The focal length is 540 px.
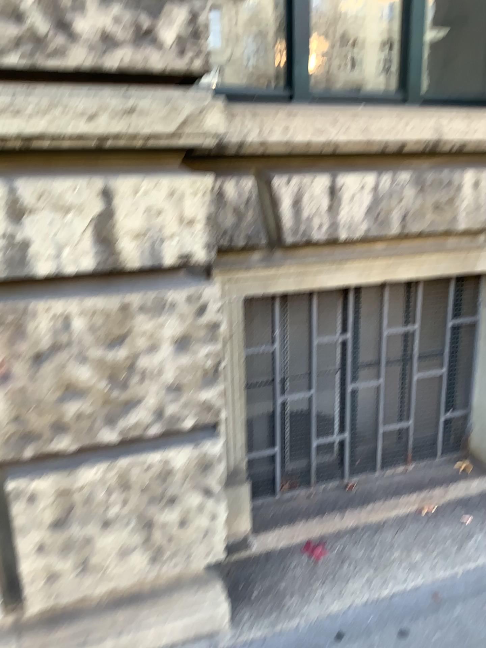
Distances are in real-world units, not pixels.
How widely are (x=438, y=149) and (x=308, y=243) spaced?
2.13 ft

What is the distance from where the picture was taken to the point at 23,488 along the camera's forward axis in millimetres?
1530

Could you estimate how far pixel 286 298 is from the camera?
2229 millimetres

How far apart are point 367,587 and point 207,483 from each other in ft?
2.74

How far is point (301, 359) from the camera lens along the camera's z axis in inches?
91.4

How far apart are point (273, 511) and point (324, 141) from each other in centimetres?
157

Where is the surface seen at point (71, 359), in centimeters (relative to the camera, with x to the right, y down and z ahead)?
(-47, 12, 149)

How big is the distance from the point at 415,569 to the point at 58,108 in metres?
2.08

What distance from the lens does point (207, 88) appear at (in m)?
1.93

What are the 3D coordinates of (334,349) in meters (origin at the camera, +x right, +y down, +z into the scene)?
(0.41, 0.14, 2.38)

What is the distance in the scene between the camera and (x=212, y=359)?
1.66 meters

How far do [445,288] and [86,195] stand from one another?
5.82 ft

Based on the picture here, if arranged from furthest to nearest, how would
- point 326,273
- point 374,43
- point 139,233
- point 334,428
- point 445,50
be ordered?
point 374,43, point 445,50, point 334,428, point 326,273, point 139,233

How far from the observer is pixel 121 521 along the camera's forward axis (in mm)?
1668

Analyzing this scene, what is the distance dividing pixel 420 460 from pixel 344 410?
584 millimetres

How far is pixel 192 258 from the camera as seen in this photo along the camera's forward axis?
1.57 m

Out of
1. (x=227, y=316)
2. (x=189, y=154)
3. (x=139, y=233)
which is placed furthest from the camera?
(x=227, y=316)

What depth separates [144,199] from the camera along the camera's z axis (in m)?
1.45

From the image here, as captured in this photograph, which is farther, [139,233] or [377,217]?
[377,217]

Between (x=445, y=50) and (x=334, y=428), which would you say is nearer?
(x=334, y=428)

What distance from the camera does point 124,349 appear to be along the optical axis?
1.53m

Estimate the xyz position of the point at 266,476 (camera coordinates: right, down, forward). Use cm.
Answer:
(11, 72, 243)

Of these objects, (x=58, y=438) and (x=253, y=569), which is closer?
(x=58, y=438)
